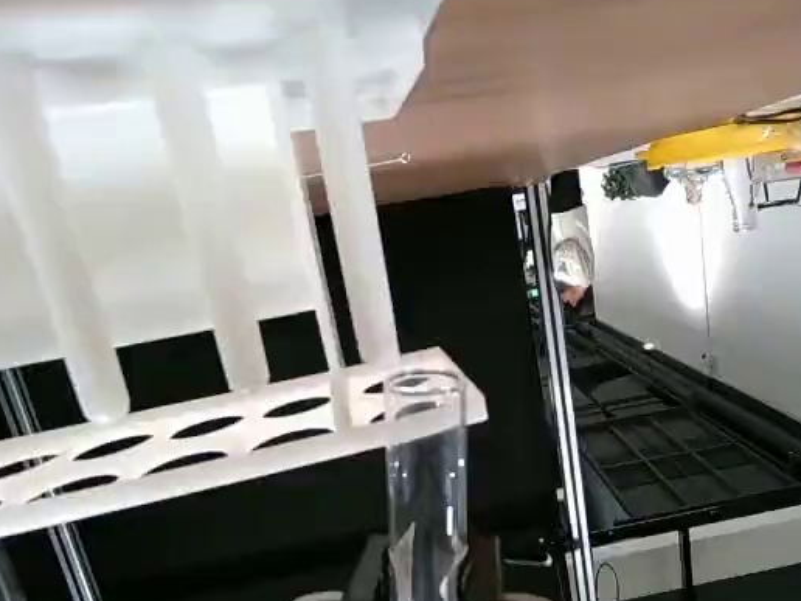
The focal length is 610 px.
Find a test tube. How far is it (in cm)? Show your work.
Location: (427, 466)
Edge pixels: (390, 553), (464, 552)
Size in pixels = √((464 - 390)² + (553 - 552)²) = 74 px
True size ≈ 1.7 cm
Distance = focal length · true size / size in pixels = 610 · 1.7 / 74 = 14.0 cm
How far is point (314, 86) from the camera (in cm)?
12.0
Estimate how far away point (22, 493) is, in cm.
15.4
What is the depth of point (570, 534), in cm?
143.7
